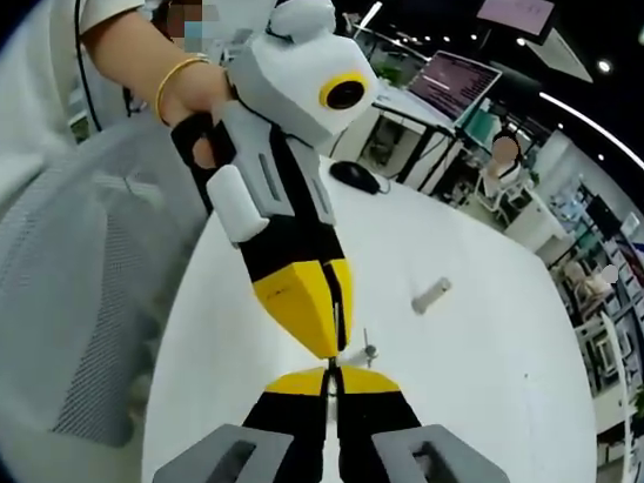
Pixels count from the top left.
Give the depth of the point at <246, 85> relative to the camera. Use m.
0.100
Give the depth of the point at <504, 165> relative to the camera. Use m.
1.692
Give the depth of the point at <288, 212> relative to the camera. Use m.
0.111
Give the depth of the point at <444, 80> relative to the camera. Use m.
0.593
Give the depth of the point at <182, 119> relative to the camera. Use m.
0.126
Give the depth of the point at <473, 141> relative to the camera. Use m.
1.520
